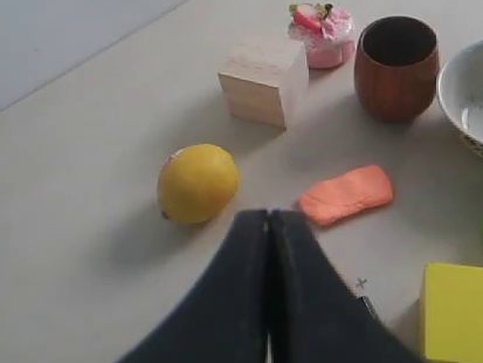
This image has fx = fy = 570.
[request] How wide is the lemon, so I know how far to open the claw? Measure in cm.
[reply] 6.3 cm
